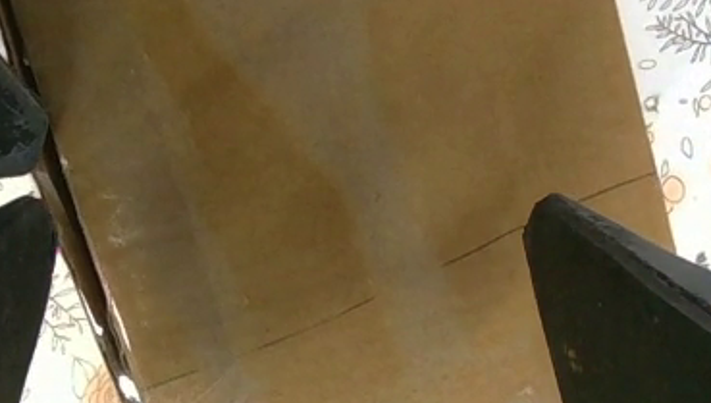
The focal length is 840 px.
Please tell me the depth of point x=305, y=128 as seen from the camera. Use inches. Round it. 6 inches
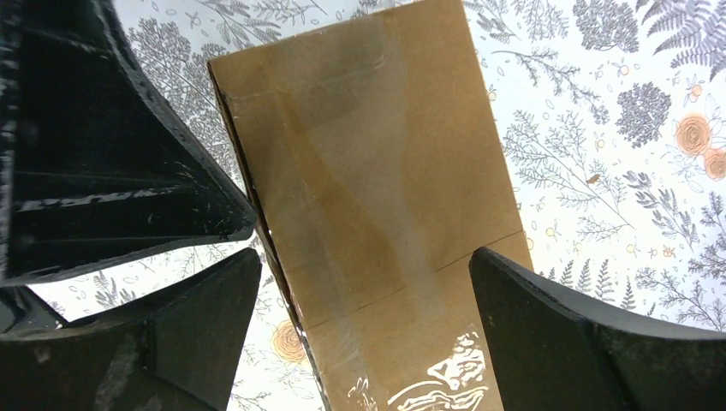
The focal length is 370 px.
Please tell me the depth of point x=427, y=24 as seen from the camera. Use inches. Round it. 6 inches
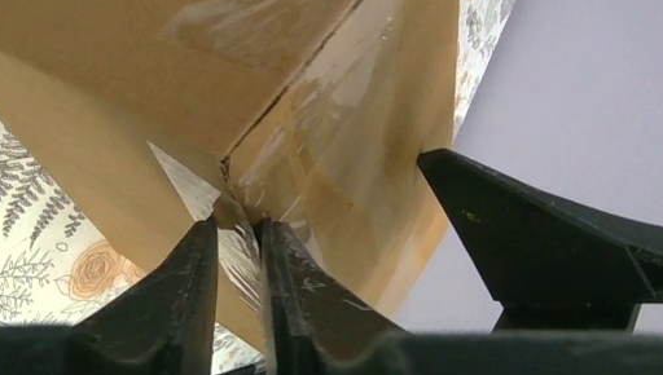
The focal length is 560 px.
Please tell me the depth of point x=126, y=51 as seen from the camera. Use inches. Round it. 5 inches
